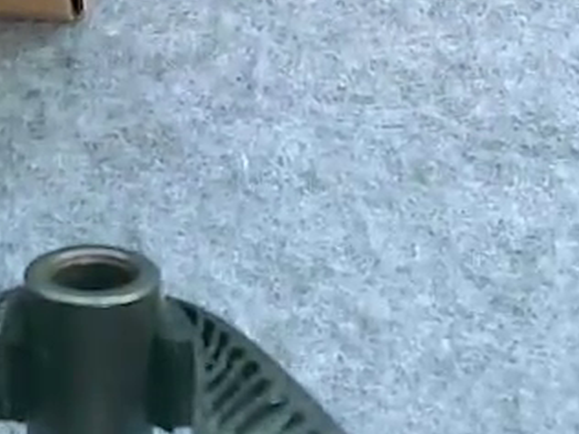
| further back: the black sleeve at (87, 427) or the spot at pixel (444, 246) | The spot at pixel (444, 246). |
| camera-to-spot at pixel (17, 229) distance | 196 mm. |
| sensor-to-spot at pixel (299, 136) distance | 208 mm. |
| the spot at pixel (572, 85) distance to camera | 219 mm. |
